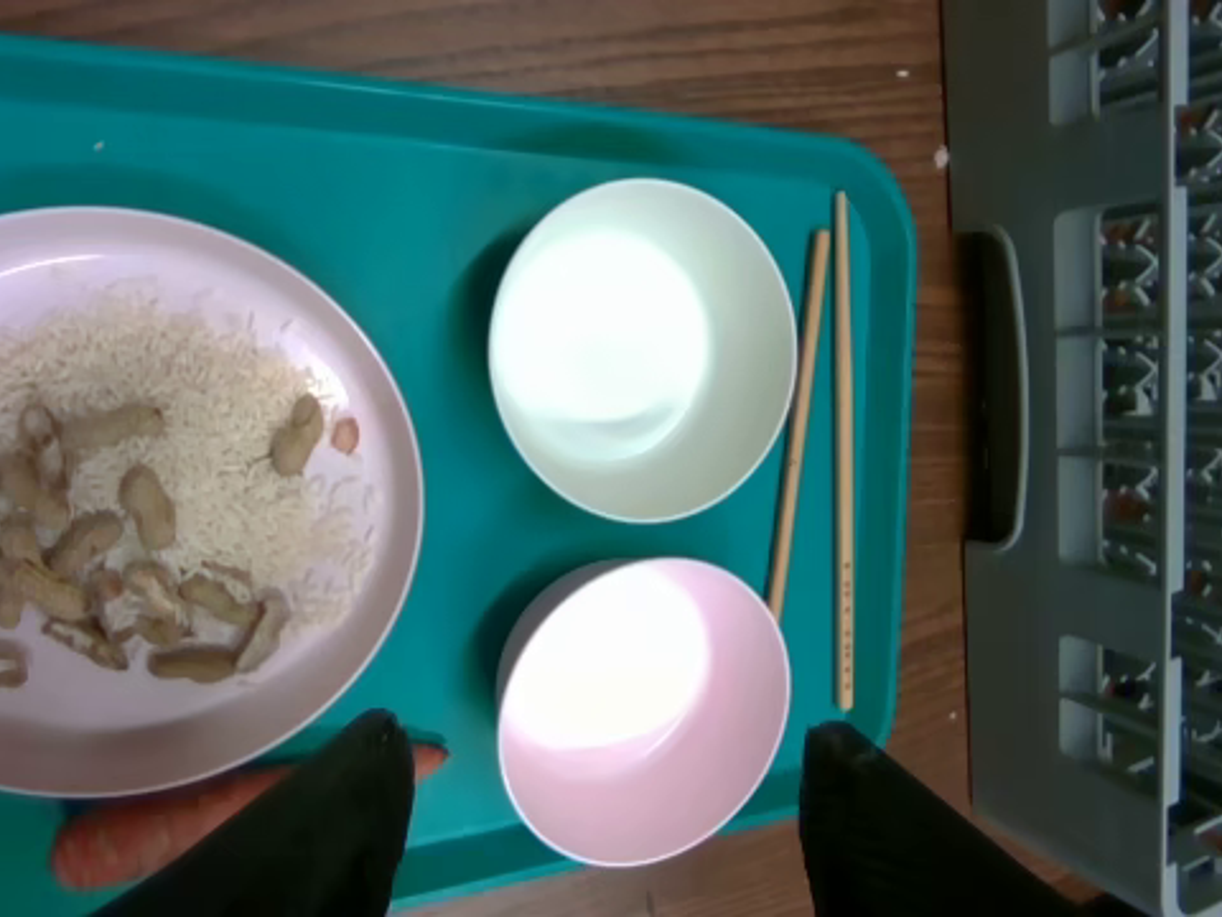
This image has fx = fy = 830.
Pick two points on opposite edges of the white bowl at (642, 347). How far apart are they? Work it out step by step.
True size ≈ 12.1 cm
Opposite edges: (642, 179), (642, 520)
Apparent size = 520 − 179 = 341 px
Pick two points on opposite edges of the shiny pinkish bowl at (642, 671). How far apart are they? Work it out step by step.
True size ≈ 11.5 cm
Opposite edges: (645, 561), (645, 862)
Apparent size = 862 − 561 = 301 px
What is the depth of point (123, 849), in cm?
26.4
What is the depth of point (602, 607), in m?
0.339
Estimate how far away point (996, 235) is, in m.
0.374
